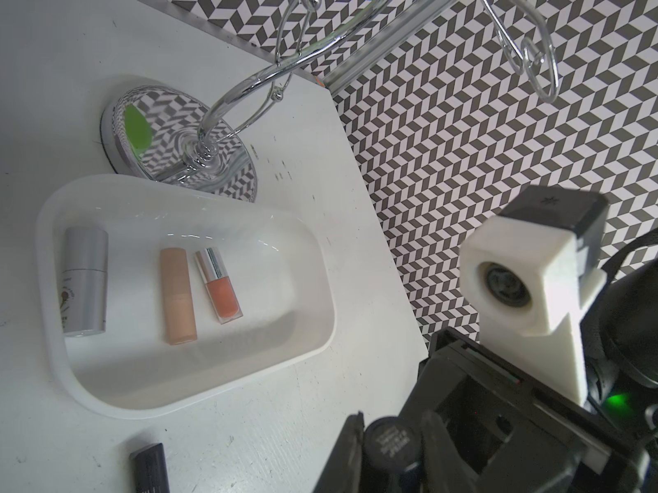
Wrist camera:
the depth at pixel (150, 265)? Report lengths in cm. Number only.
30.1
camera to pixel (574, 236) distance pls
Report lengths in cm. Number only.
7.2
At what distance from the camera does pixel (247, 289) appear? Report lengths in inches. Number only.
14.5
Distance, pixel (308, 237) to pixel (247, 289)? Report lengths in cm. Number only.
10.1
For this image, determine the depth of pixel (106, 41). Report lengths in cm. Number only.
35.2
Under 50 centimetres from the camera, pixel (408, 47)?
No
